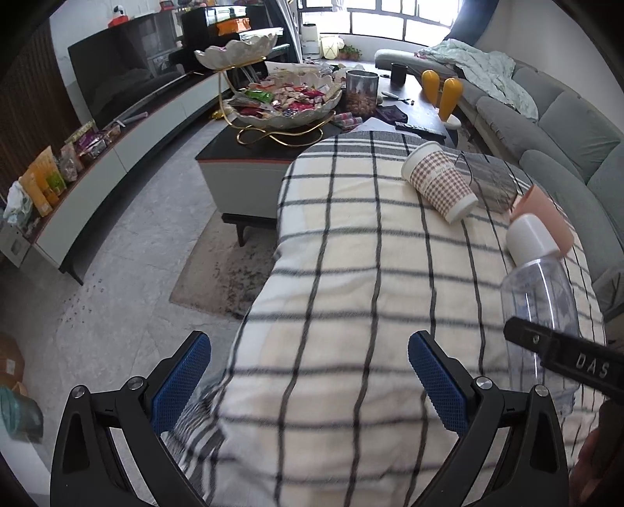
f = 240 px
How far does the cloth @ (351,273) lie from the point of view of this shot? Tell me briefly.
The z-distance from the camera to the cloth @ (351,273) is 23.7 centimetres.
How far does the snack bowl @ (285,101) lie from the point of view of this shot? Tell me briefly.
The z-distance from the camera to the snack bowl @ (285,101) is 49.4 centimetres.
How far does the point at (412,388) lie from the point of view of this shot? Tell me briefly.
The z-distance from the camera to the point at (412,388) is 17.4 centimetres.
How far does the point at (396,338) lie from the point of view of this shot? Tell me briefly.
The z-distance from the camera to the point at (396,338) is 20.0 centimetres.
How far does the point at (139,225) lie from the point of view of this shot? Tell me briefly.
The z-distance from the camera to the point at (139,225) is 101.1 centimetres.
